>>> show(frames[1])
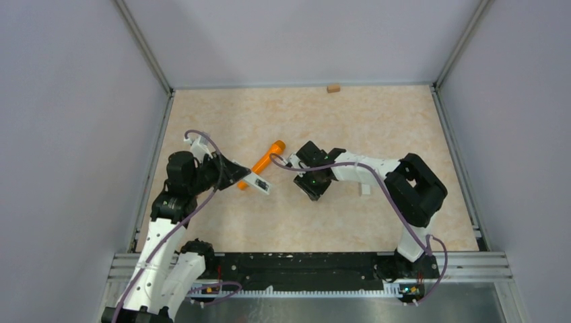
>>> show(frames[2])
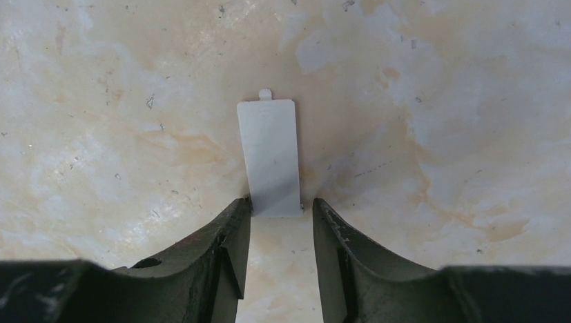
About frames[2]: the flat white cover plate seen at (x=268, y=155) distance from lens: 13.5 cm
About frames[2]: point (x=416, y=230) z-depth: 15.6 cm
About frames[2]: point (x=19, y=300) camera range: 3.1 cm
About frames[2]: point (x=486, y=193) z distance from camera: 14.2 cm
